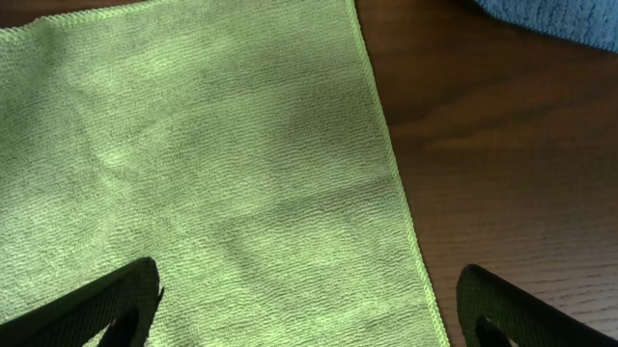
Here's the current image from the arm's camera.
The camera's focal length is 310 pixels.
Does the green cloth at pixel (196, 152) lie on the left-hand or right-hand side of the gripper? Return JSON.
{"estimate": "left"}

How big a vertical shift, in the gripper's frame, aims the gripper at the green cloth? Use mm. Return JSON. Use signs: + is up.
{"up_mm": 11}

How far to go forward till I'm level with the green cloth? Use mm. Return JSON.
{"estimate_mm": 84}

